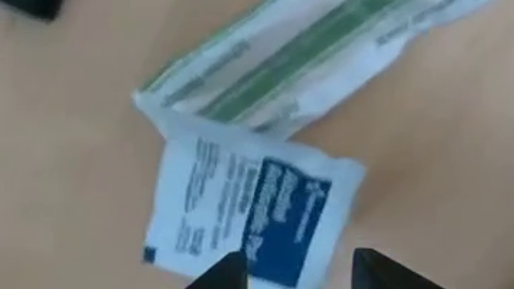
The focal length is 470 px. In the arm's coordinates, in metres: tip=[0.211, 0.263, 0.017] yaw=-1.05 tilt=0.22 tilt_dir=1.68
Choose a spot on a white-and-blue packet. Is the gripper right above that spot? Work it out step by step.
White-and-blue packet: at (251, 207)
Spot straight below the gripper: (306, 240)
Gap right in the image ≈ -0.015 m
Gap up in the image ≈ 0.008 m
Image right, in the arm's axes = (cos(yaw), sin(yaw)) = (cos(-1.05), sin(-1.05)) = (0.498, -0.867)
Image up, in the arm's axes = (-sin(yaw), cos(yaw)) = (0.867, 0.498)
Move = gap right · image right + gap up · image up = -0.015 · (0.498, -0.867) + 0.008 · (0.867, 0.498) = (-0.001, 0.017) m
New position = tip + move = (0.211, 0.263) + (-0.001, 0.017) = (0.210, 0.280) m
Length of the move = √((-0.001)² + 0.017²) = 0.017 m
Lined up (within 0.02 m)? 0.017 < 0.02, so yes
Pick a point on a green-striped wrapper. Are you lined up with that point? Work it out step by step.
Green-striped wrapper: at (331, 18)
Spot straight below the gripper: (306, 240)
Gap right in the image ≈ 0.005 m
Gap up in the image ≈ 0.056 m
Image right, in the arm's axes = (cos(yaw), sin(yaw)) = (cos(-1.05), sin(-1.05)) = (0.498, -0.867)
Image up, in the arm's axes = (-sin(yaw), cos(yaw)) = (0.867, 0.498)
Move = gap right · image right + gap up · image up = 0.005 · (0.498, -0.867) + 0.056 · (0.867, 0.498) = (0.051, 0.024) m
New position = tip + move = (0.211, 0.263) + (0.051, 0.024) = (0.262, 0.287) m
Length of the move = √(0.051² + 0.024²) = 0.056 m
Lined up (within 0.02 m)? 0.056 ≥ 0.02, so no
